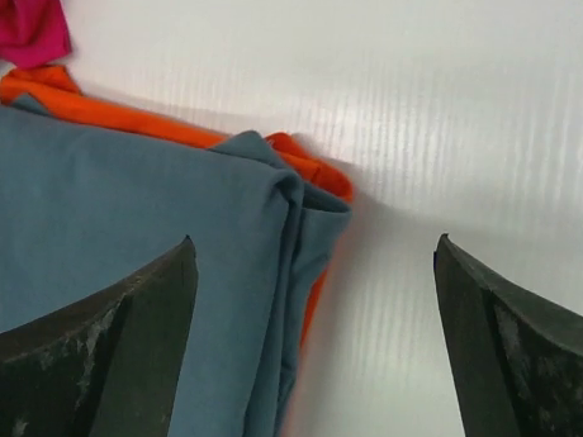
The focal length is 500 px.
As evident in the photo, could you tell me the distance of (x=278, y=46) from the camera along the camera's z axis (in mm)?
242

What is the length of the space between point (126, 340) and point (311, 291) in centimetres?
13.2

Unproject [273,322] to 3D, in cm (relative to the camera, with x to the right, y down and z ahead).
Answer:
(-0.7, 4.2, 20.8)

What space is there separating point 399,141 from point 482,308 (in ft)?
0.424

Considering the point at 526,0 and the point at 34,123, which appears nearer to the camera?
the point at 526,0

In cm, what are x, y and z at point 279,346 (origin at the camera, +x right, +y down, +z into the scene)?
(-0.5, 5.4, 21.4)

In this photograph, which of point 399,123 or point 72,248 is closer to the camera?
point 399,123

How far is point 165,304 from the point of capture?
0.413 ft

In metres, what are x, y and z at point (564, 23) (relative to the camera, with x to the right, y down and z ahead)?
(0.107, -0.076, 0.181)

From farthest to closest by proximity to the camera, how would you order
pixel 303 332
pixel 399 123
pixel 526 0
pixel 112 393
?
pixel 303 332
pixel 399 123
pixel 526 0
pixel 112 393

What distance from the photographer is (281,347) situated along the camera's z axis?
0.217 m

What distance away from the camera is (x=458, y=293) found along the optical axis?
0.121 m

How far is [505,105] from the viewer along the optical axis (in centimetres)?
19.5

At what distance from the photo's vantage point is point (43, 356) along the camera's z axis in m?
0.077

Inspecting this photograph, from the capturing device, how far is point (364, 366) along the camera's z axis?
240mm

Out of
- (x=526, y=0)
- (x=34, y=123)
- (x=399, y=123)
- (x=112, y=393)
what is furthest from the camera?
(x=34, y=123)

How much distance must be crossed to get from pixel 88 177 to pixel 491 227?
19.6 centimetres

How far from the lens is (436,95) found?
0.208 meters

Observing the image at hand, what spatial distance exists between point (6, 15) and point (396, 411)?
0.319 metres

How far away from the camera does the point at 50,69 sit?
313mm

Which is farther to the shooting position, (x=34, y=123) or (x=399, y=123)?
(x=34, y=123)

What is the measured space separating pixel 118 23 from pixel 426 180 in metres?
0.201

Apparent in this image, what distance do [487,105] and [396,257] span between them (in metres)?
0.078
